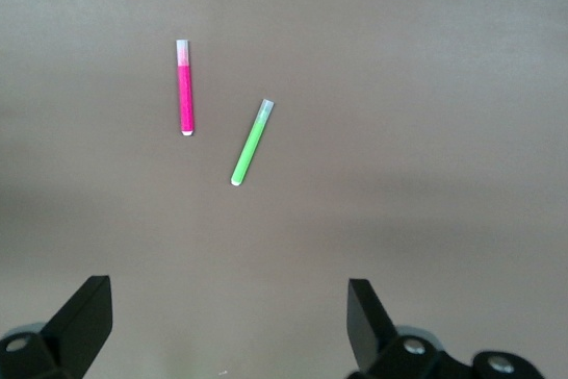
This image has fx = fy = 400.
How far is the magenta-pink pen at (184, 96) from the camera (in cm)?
55.4
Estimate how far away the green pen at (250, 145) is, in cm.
57.6
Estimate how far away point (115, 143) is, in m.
0.582
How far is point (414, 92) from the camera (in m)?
0.577
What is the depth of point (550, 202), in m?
0.609
